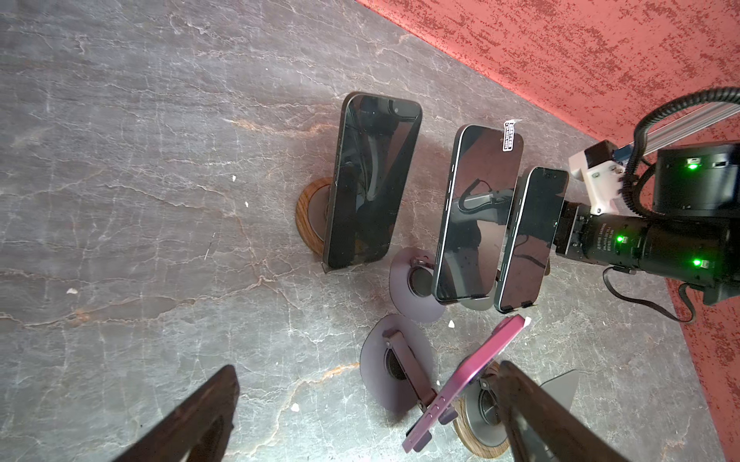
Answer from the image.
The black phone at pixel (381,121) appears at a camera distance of 20.0 cm.
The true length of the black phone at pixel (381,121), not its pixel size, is 14.4 cm.
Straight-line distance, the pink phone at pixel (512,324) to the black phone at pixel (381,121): 16.1 cm.
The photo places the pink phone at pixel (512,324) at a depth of 16.5 cm.
